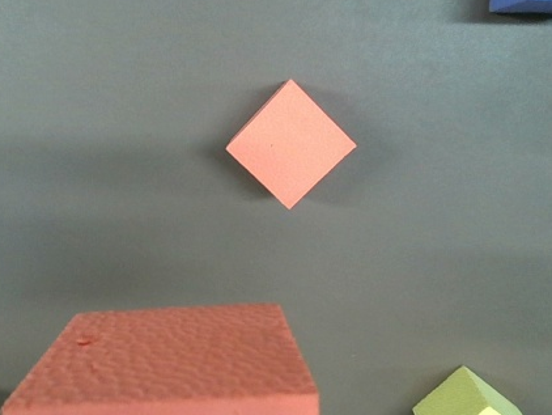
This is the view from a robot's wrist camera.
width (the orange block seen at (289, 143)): 0.058 m
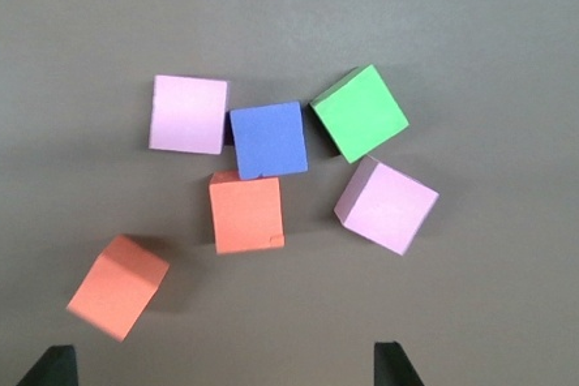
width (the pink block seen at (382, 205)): 0.072 m
